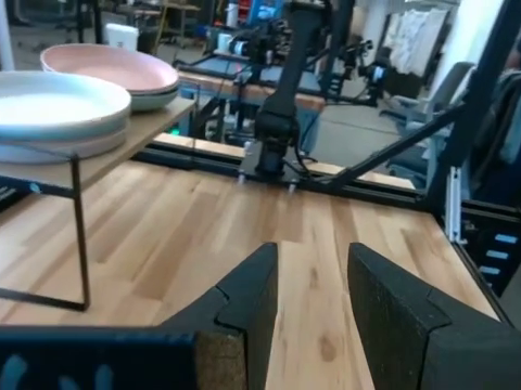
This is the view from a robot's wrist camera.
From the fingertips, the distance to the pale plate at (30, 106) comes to 0.447 meters.
